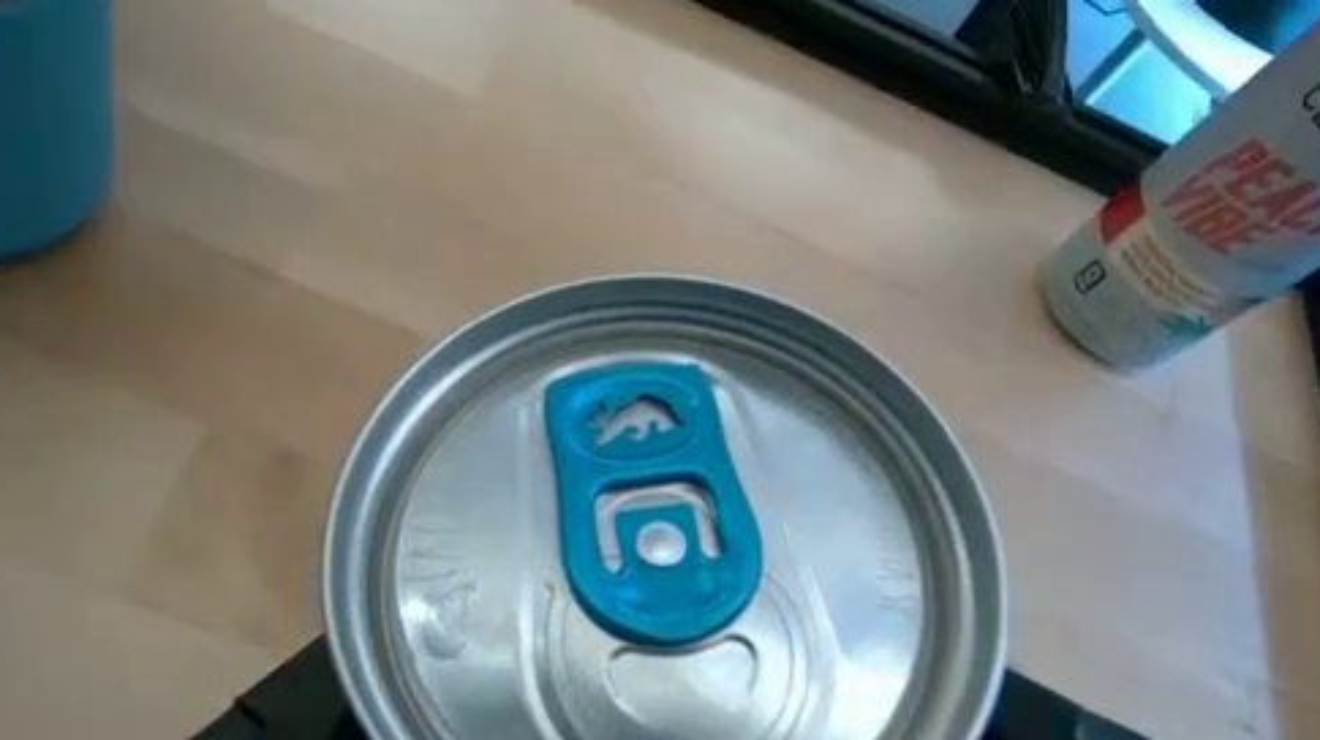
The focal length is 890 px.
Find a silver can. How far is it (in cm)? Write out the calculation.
Location: (665, 586)
Edge pixels: (325, 591), (1002, 591)
Apparent size = 1002 − 325 = 677 px
Real size ≈ 5.8 cm
Depth = focal length × real size ÷ apparent size = 890 × 5.8 ÷ 677 = 7.6 cm
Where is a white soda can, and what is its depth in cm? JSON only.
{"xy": [1307, 161], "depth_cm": 24.1}
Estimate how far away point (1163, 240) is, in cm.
27.7
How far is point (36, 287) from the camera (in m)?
0.220
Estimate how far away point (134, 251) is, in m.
0.232
